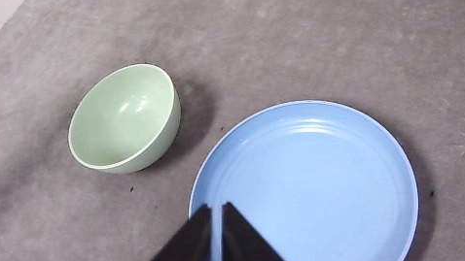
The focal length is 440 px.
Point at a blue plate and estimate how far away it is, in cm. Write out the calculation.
Position in the image: (318, 177)
Endpoints: (194, 186), (416, 217)
Size in the image = sqrt((416 - 194)^2 + (217 - 186)^2) = 224 px
Real size: about 19.5 cm
Depth = focal length * real size / size in the image = 440 * 19.5 / 224 = 38.3 cm
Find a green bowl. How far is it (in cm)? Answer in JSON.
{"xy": [124, 126], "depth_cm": 54.1}
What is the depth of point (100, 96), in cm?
54.2
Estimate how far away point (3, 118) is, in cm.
66.0
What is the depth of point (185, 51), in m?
0.58
